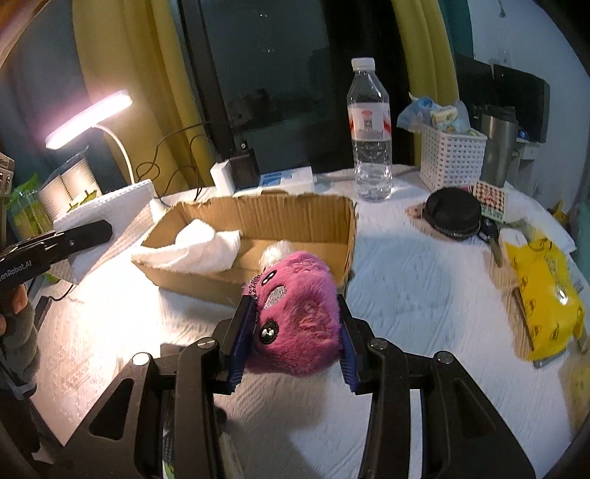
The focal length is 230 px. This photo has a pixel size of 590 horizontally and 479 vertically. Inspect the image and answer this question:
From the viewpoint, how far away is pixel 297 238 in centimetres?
29.6

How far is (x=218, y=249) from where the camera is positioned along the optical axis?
0.27 meters

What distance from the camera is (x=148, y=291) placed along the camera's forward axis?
0.28 m

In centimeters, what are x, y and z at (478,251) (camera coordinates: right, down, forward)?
(24.4, 1.4, 22.0)

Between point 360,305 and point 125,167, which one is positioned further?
point 125,167

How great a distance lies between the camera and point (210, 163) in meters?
0.60

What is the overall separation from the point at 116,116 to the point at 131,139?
82mm

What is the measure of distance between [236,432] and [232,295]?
129 mm

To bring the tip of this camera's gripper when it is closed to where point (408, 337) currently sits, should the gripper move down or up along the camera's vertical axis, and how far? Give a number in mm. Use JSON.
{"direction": "down", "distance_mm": 52}

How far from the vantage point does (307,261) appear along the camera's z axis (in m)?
0.12

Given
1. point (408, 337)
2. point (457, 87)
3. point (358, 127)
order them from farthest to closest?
point (457, 87)
point (358, 127)
point (408, 337)

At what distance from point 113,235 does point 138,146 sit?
18.13 inches

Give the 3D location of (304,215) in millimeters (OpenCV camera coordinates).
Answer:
(16, -31, 272)

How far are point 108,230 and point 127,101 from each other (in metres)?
0.22

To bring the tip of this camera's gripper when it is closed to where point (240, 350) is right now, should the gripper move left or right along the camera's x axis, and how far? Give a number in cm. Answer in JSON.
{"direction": "left", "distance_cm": 2.1}

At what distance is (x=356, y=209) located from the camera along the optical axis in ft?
1.11

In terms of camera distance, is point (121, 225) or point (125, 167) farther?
point (125, 167)

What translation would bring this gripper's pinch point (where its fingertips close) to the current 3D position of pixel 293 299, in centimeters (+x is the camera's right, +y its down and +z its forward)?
(0.0, -1.1, -3.2)

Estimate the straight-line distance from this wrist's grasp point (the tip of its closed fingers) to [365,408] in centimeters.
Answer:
11.3

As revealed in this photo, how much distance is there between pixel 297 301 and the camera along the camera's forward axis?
96 millimetres

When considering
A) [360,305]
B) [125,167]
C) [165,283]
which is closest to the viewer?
[360,305]

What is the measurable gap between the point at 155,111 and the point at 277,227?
48.8 cm

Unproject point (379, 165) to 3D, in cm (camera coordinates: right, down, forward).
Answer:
(13.1, -11.1, 30.3)

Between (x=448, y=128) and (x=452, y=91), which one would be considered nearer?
(x=448, y=128)

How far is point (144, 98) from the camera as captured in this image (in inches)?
15.73

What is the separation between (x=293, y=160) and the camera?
85.8 centimetres

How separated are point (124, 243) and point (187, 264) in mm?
84
